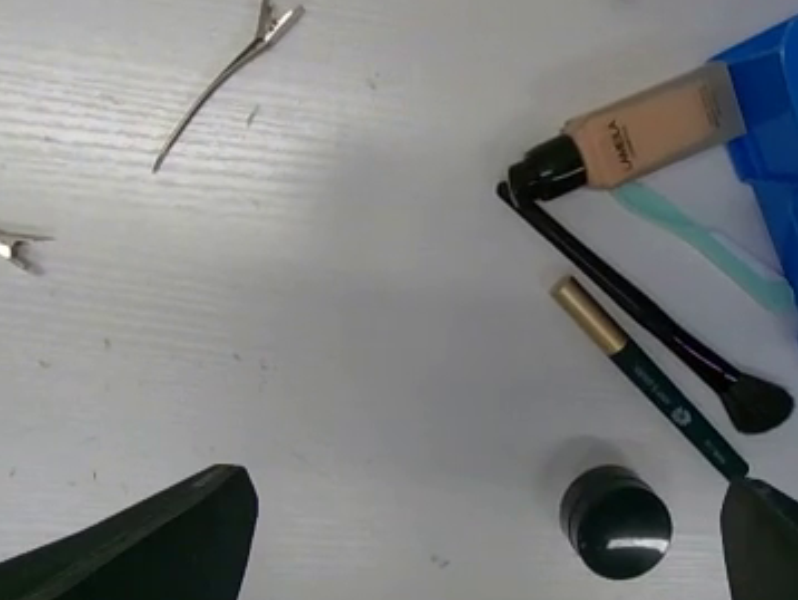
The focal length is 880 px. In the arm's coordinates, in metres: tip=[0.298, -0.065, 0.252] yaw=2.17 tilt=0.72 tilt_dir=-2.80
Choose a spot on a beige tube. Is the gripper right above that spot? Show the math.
Beige tube: at (683, 117)
Spot straight below the gripper: (384, 324)
Error right in the image ≈ 0.120 m
Error up in the image ≈ 0.087 m
Image right, in the arm's axes = (cos(yaw), sin(yaw)) = (cos(2.17), sin(2.17)) = (-0.564, 0.826)
Image up, in the arm's axes = (-sin(yaw), cos(yaw)) = (-0.826, -0.564)
Move = error right × image right + error up × image up = 0.120 × (-0.564, 0.826) + 0.087 × (-0.826, -0.564) = (-0.140, 0.050) m
New position = tip + move = (0.298, -0.065) + (-0.140, 0.050) = (0.158, -0.015) m
Length of the move = √((-0.140)² + 0.050²) = 0.149 m
Lined up (within 0.02 m)? 0.149 ≥ 0.02, so no
